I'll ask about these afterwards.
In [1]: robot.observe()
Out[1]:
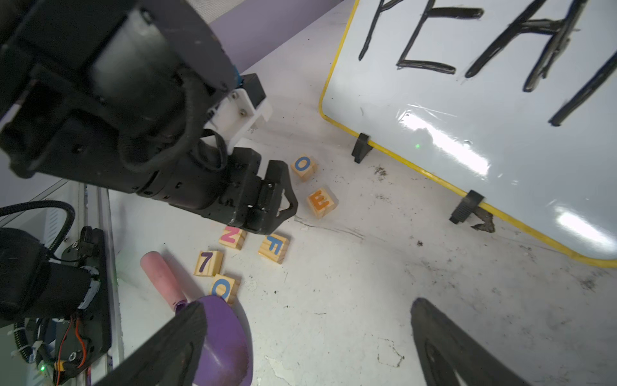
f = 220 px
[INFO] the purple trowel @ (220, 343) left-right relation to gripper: Left.
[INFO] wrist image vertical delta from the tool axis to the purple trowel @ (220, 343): Down: 15cm.
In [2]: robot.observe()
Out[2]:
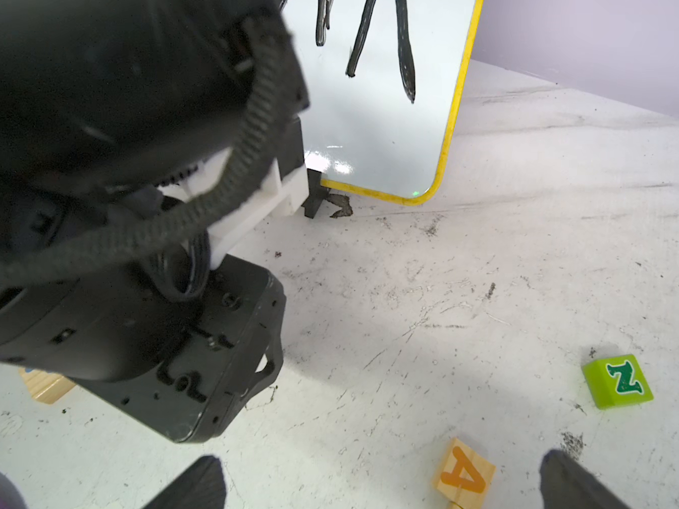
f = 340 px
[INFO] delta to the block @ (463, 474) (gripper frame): Right: 5cm, down: 10cm, forward: 7cm.
